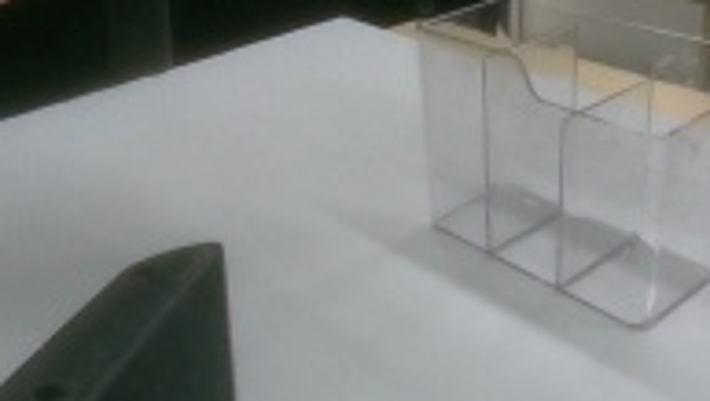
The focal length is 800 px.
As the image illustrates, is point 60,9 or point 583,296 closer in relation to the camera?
point 583,296

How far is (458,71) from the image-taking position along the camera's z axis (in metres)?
0.335

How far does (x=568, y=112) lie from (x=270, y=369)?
5.92 inches

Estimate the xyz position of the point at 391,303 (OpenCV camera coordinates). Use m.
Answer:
(0.017, 0.044, 0.343)

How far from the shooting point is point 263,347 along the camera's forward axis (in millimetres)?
326

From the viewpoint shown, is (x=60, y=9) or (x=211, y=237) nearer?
(x=211, y=237)

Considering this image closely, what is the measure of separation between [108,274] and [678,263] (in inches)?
10.06

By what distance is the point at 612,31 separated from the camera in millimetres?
337

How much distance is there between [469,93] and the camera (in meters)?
0.334

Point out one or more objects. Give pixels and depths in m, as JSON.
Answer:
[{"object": "holder", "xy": [583, 163], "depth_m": 0.295}]

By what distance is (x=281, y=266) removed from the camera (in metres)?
0.376

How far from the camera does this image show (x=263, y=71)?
0.602 metres

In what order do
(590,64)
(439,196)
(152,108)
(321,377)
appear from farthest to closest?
(152,108), (439,196), (590,64), (321,377)

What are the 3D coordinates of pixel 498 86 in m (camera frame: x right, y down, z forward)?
(0.058, -0.045, 0.316)

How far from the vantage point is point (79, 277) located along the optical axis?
1.260 feet

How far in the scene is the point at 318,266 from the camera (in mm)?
373

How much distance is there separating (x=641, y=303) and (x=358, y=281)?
124mm

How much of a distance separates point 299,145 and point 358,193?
75 millimetres
